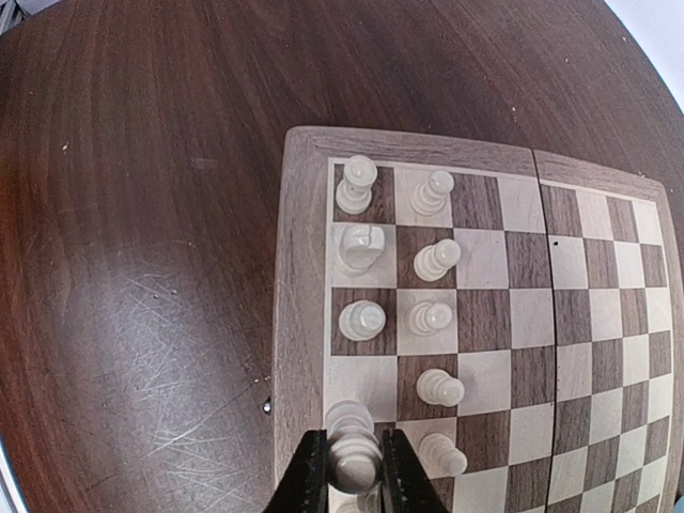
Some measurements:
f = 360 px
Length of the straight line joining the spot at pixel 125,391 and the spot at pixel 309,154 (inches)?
6.3 in.
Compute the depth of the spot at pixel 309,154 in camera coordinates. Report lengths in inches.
6.9 in.
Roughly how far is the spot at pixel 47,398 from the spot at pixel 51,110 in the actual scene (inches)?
7.8 in.
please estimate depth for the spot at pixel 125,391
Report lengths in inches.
6.3 in.
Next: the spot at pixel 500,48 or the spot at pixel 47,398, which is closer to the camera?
The spot at pixel 47,398.
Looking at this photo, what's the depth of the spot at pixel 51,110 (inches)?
7.5 in.
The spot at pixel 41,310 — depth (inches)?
6.4 in.
